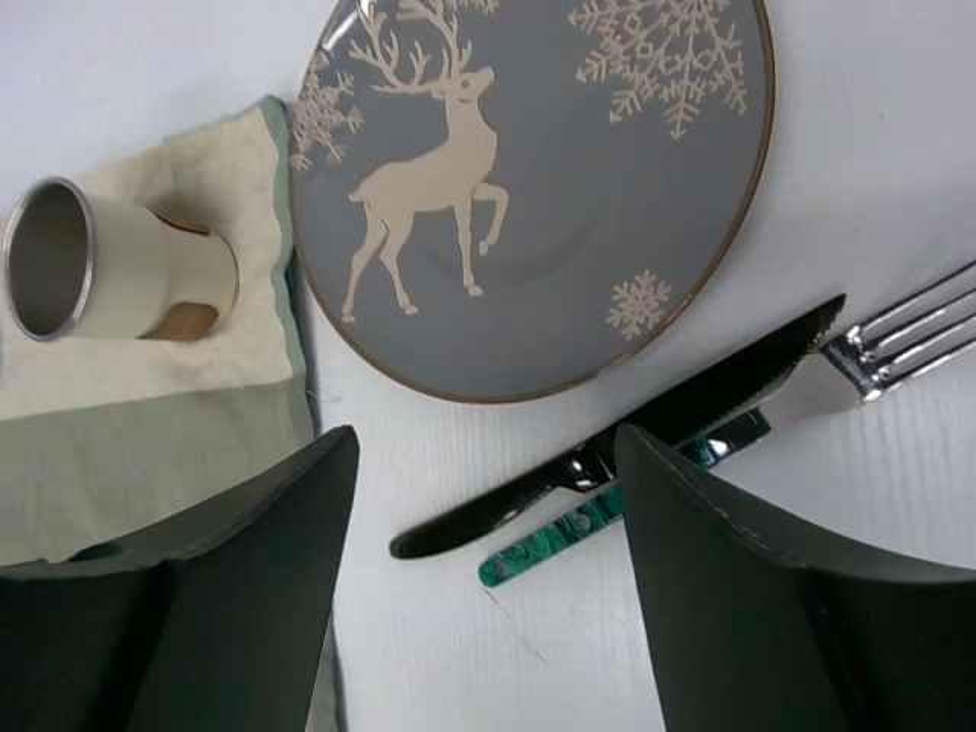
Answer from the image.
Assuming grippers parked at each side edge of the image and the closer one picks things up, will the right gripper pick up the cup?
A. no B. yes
A. no
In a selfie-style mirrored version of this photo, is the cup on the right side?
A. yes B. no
A. yes
